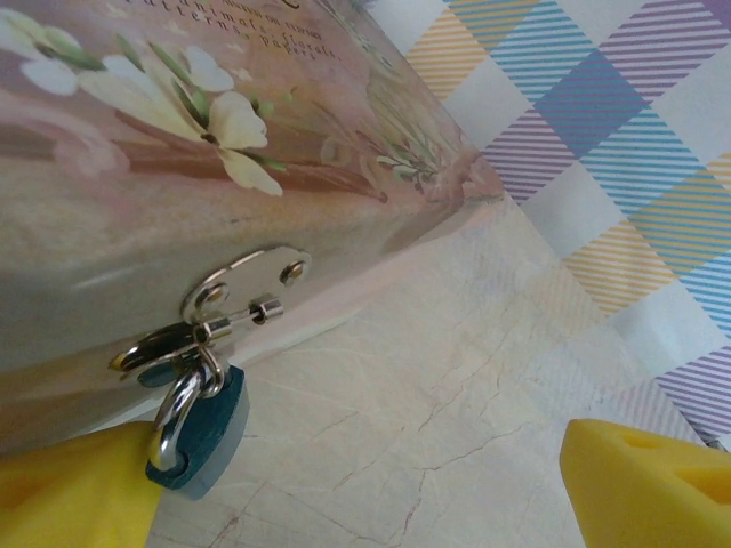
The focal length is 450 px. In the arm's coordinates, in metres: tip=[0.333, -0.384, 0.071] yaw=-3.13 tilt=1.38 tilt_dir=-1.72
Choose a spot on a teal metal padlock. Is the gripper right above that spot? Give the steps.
Teal metal padlock: pixel (203, 438)
Spot straight below the gripper: (239, 520)
Gap right in the image ≈ -0.030 m
Gap up in the image ≈ -0.006 m, after correcting for the viewing angle (in raw pixels, the point is above the landing spot)
Image right, in the arm's axes = (cos(yaw), sin(yaw)) = (cos(-3.13), sin(-3.13)) = (-1.000, -0.012)
Image up, in the arm's axes = (-sin(yaw), cos(yaw)) = (0.012, -1.000)
Move = gap right × image right + gap up × image up = -0.030 × (-1.000, -0.012) + (-0.006) × (0.012, -1.000) = (0.030, 0.006) m
New position = tip + move = (0.333, -0.384) + (0.030, 0.006) = (0.363, -0.378) m
Distance to move = √(0.030² + 0.006²) = 0.031 m
Lined up (within 0.02 m)? 0.031 ≥ 0.02, so no
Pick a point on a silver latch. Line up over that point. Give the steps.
Silver latch: pixel (246, 277)
Spot straight below the gripper: (239, 520)
Gap right in the image ≈ -0.041 m
Gap up in the image ≈ 0.004 m
Image right, in the arm's axes = (cos(yaw), sin(yaw)) = (cos(-3.13), sin(-3.13)) = (-1.000, -0.012)
Image up, in the arm's axes = (-sin(yaw), cos(yaw)) = (0.012, -1.000)
Move = gap right × image right + gap up × image up = -0.041 × (-1.000, -0.012) + 0.004 × (0.012, -1.000) = (0.041, -0.004) m
New position = tip + move = (0.333, -0.384) + (0.041, -0.004) = (0.374, -0.388) m
Distance to move = √(0.041² + (-0.004)²) = 0.041 m
Lined up to begin with (within 0.02 m)? 0.041 ≥ 0.02, so no
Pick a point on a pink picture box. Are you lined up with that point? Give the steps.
Pink picture box: pixel (150, 160)
Spot straight below the gripper: (239, 520)
Gap right in the image ≈ -0.060 m
Gap up in the image ≈ 0.004 m
Image right, in the arm's axes = (cos(yaw), sin(yaw)) = (cos(-3.13), sin(-3.13)) = (-1.000, -0.012)
Image up, in the arm's axes = (-sin(yaw), cos(yaw)) = (0.012, -1.000)
Move = gap right × image right + gap up × image up = -0.060 × (-1.000, -0.012) + 0.004 × (0.012, -1.000) = (0.060, -0.003) m
New position = tip + move = (0.333, -0.384) + (0.060, -0.003) = (0.393, -0.387) m
Distance to move = √(0.060² + (-0.003)²) = 0.060 m
Lined up (within 0.02 m)? 0.060 ≥ 0.02, so no
